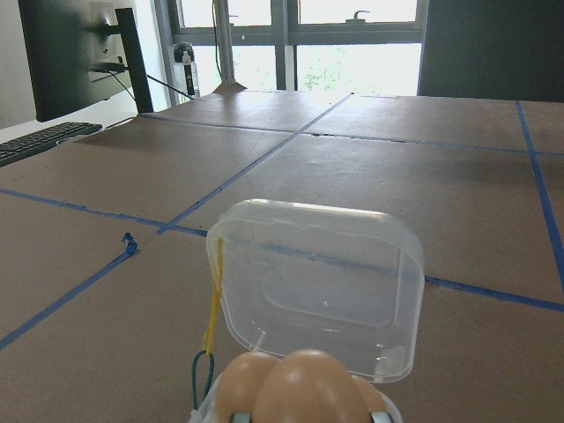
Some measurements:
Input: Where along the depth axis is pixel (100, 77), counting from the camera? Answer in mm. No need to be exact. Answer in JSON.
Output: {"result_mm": 990}
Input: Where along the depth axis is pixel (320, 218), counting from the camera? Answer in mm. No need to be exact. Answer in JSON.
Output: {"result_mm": 190}
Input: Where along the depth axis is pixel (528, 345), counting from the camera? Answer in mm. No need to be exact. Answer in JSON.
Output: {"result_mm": 289}
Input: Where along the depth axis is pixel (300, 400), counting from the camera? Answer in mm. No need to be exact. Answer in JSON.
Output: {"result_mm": 138}
